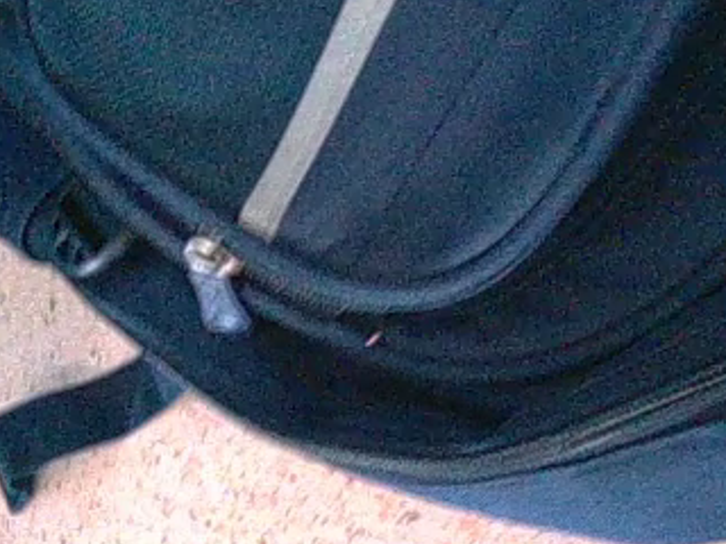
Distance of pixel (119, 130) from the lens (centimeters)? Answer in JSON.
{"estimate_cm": 21.4}
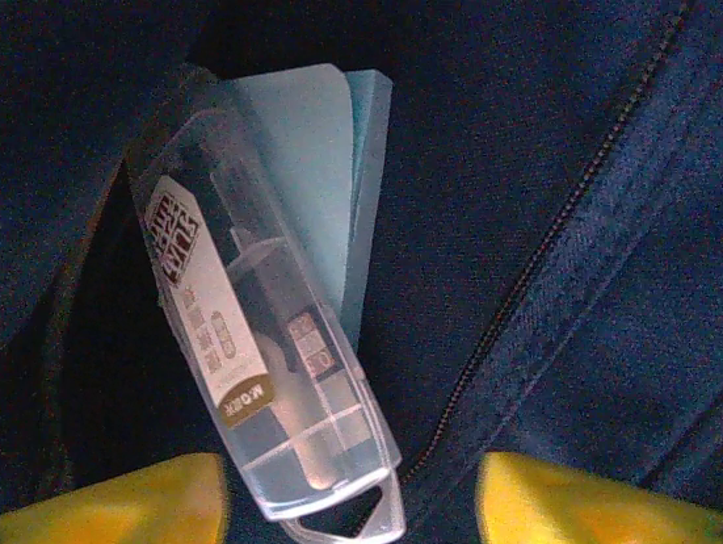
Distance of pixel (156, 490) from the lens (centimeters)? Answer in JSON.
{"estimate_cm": 7.3}
